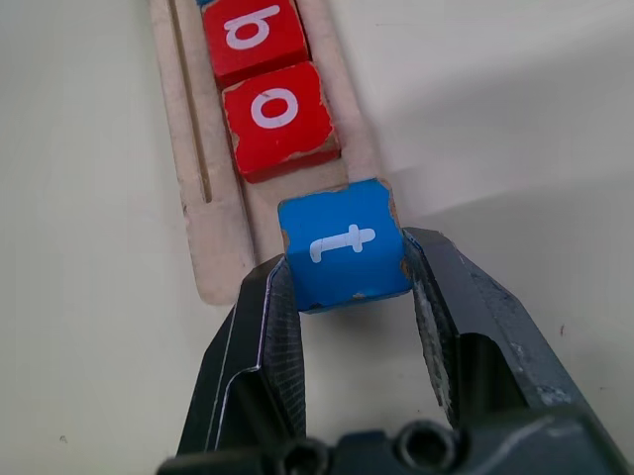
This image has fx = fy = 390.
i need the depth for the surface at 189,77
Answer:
about 12.3 cm
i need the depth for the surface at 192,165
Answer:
about 11.6 cm
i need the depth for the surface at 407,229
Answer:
about 9.5 cm
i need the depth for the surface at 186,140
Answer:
about 11.8 cm
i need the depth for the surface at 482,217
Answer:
about 11.0 cm
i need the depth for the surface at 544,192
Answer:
about 11.0 cm
